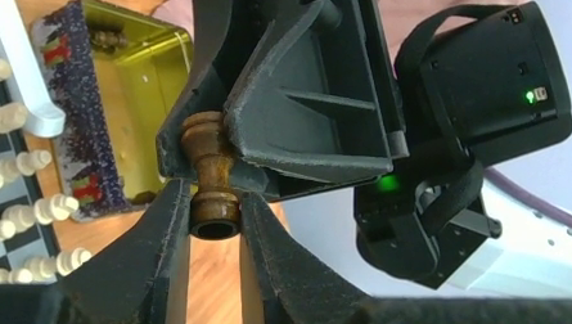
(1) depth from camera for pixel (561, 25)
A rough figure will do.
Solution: approximately 74 centimetres
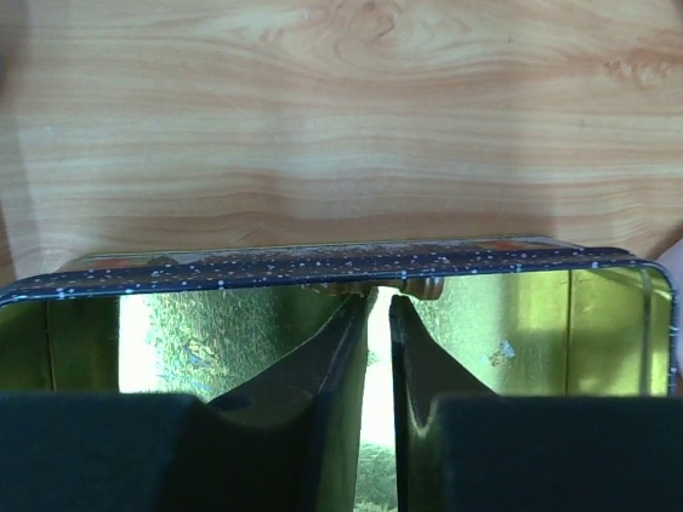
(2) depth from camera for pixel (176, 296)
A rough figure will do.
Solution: approximately 16 centimetres
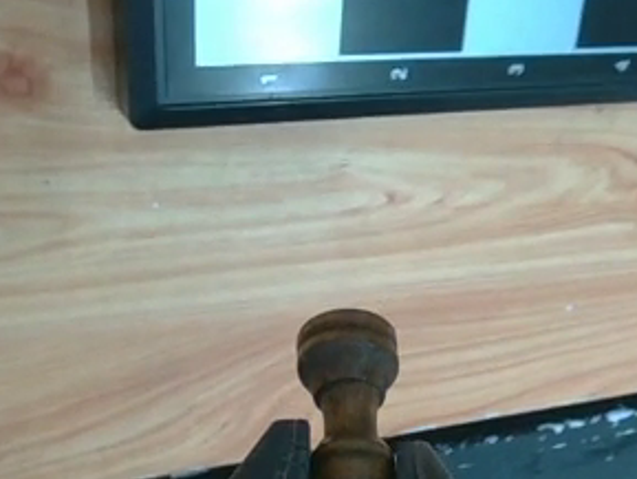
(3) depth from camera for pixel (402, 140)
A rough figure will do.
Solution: approximately 25 centimetres
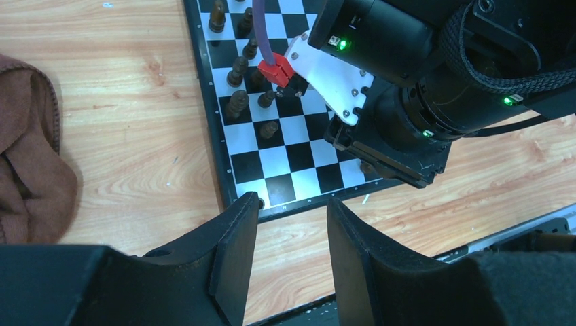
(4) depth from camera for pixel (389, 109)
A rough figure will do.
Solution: approximately 21 centimetres
